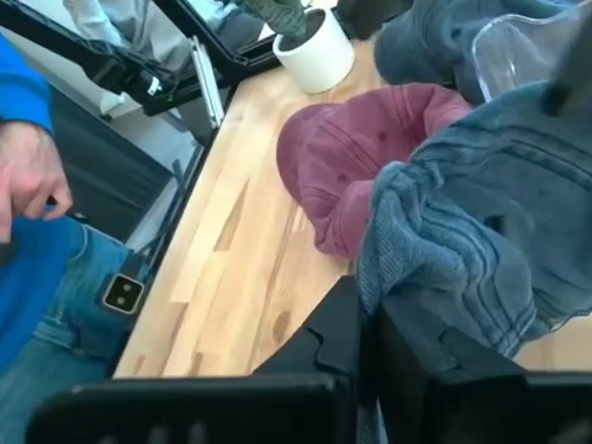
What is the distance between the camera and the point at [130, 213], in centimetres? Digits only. 266.1
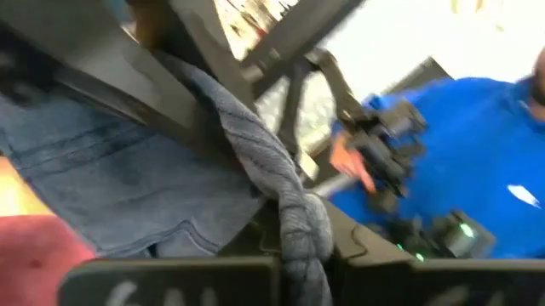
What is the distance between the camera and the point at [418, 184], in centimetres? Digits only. 66.1
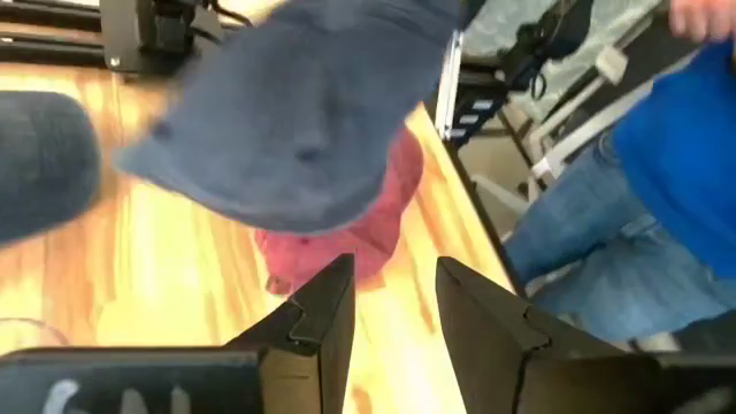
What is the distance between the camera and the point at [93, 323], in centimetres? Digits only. 29.2
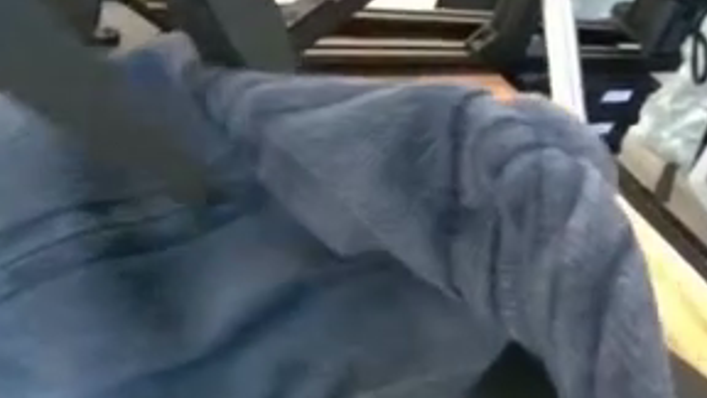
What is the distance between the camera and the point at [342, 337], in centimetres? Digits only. 12.5
